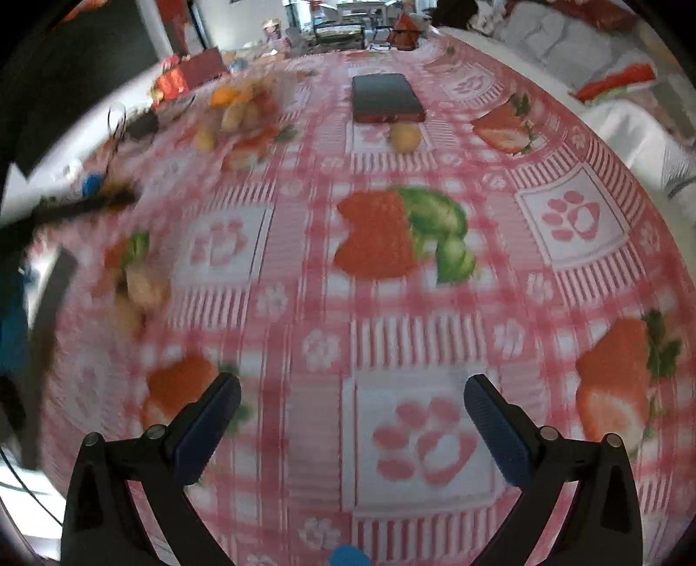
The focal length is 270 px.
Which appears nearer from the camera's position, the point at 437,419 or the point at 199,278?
the point at 437,419

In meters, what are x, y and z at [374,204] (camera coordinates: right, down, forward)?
(0.016, -0.062, 0.171)

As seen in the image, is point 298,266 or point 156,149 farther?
point 156,149

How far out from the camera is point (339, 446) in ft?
0.358

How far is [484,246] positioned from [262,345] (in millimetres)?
141

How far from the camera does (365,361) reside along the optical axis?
0.126 metres

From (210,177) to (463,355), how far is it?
0.256 m

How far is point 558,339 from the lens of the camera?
11.4 centimetres

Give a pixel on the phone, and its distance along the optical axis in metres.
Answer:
(385, 98), 0.238 metres

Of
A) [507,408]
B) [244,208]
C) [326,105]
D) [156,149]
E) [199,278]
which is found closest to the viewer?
[507,408]

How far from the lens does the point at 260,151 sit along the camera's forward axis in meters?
0.222

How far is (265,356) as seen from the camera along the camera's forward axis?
132 millimetres

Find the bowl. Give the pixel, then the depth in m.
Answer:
(244,104), 0.217 m

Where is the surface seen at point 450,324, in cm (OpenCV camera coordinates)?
(5.0, 1.4, 12.9)

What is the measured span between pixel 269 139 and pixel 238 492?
0.292 m

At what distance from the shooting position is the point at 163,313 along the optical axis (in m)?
0.150

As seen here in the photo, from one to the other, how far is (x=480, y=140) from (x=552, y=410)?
22.8cm

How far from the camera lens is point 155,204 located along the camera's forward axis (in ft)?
0.698

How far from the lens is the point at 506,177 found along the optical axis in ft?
0.564

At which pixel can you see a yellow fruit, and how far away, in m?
[404, 136], 0.183 m
